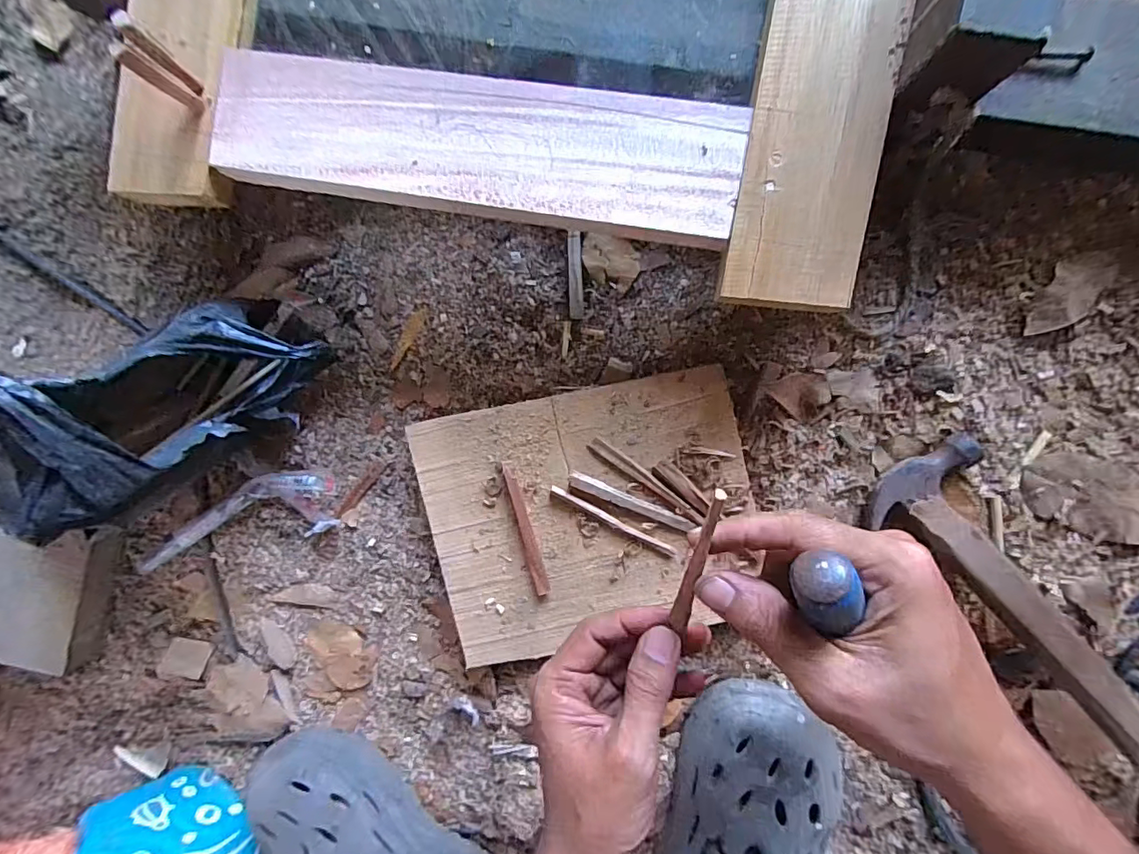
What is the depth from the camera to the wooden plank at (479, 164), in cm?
32.5
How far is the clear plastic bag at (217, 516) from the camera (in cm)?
45.6
